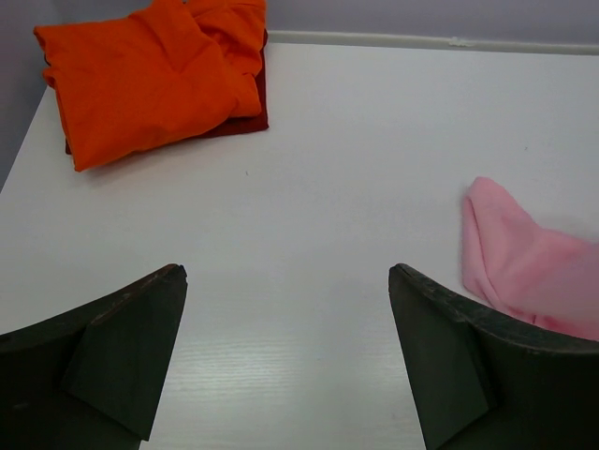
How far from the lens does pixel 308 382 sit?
1.104 feet

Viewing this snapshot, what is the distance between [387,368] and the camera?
0.34 meters

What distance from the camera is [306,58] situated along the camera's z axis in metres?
0.54

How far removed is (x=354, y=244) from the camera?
403 mm

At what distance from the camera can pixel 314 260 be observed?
393mm

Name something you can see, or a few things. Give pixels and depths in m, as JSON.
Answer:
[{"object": "pink shirt", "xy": [524, 267], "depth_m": 0.393}]

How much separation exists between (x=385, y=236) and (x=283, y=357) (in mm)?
170

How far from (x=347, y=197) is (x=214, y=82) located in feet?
0.68

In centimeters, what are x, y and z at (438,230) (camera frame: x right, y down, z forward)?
(15.5, 0.0, 41.6)

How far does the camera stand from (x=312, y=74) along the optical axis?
0.52 meters

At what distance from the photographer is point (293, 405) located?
0.33m

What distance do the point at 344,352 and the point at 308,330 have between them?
4.0 cm

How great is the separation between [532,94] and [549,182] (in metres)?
0.16

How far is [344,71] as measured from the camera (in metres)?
0.53

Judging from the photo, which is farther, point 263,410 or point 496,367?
point 263,410

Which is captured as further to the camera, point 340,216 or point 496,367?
point 340,216

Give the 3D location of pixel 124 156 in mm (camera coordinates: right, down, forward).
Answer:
(-217, -90, 443)

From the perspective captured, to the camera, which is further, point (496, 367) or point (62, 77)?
point (62, 77)
